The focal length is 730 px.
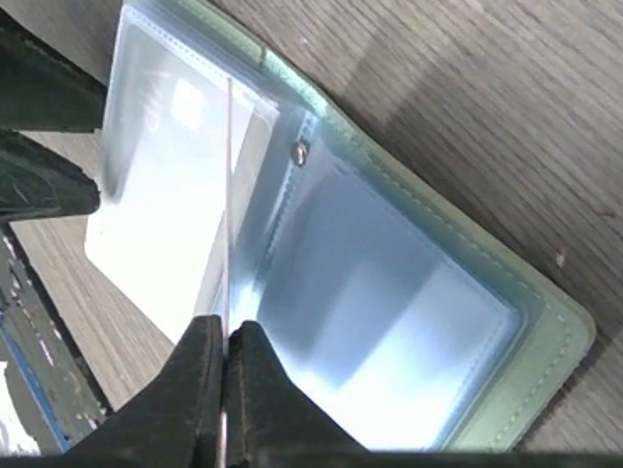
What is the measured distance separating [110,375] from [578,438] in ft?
0.696

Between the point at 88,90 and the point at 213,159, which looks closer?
the point at 213,159

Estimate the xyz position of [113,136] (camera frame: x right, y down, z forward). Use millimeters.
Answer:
(-60, -30, 217)

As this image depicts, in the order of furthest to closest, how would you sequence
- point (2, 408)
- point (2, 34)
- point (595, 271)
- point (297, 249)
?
1. point (2, 408)
2. point (2, 34)
3. point (297, 249)
4. point (595, 271)

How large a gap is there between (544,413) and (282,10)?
4.23 inches

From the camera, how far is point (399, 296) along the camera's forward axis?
0.160m

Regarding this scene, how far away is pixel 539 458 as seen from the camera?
35 millimetres

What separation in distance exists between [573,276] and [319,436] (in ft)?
0.242

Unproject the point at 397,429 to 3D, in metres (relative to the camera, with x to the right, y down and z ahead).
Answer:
(0.019, 0.044, 0.167)

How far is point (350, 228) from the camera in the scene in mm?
167

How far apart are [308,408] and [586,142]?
71mm

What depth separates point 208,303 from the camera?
209 millimetres

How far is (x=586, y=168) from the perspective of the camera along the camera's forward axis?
132 millimetres

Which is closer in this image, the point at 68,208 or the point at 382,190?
the point at 382,190

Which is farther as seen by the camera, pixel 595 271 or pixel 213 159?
pixel 213 159

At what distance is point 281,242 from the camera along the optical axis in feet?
0.609

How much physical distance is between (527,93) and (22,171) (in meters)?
0.141

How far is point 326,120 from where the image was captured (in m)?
0.170

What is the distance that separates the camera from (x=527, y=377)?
0.147 m

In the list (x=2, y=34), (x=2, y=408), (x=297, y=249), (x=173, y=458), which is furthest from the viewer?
(x=2, y=408)

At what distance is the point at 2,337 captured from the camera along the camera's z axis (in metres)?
0.394

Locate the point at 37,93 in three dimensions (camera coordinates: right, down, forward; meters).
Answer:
(-0.088, -0.045, 0.228)

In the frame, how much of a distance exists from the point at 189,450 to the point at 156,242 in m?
0.145
